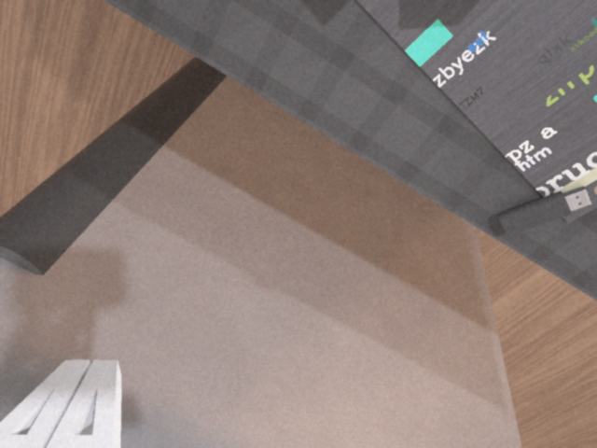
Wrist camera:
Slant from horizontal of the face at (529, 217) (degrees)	0
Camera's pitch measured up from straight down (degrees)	38
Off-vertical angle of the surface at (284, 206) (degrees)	0
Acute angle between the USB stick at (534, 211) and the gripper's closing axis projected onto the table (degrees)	35
